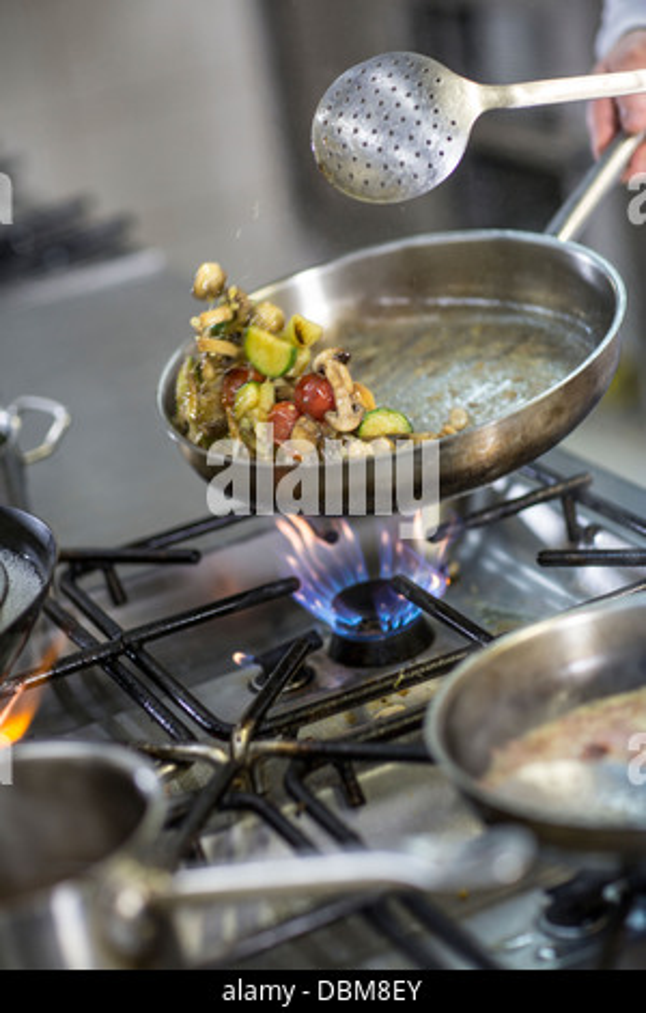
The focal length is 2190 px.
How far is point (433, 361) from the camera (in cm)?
145.1
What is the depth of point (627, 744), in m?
1.041
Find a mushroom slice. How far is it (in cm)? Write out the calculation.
Pixel: (341, 391)
Endpoints: (330, 350), (352, 432)
Apparent span = √((352 - 330)² + (432 - 350)²) = 85 px
Real span ≈ 5.0 cm
Depth = focal length · real span / apparent span = 2190 · 5.0 / 85 = 128.8 cm
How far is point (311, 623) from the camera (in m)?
1.353
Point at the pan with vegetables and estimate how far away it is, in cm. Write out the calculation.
Pixel: (405, 354)
Endpoints: (164, 414), (621, 302)
Apparent span = √((621 - 164)² + (414 - 302)²) = 471 px
Real span ≈ 30.0 cm
Depth = focal length · real span / apparent span = 2190 · 30.0 / 471 = 139.5 cm
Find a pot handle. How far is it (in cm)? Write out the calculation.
Pixel: (360, 869)
Endpoints: (153, 899), (532, 852)
Apparent span = √((532 - 153)² + (899 - 852)²) = 382 px
Real span ≈ 16.1 cm
Depth = focal length · real span / apparent span = 2190 · 16.1 / 382 = 92.3 cm
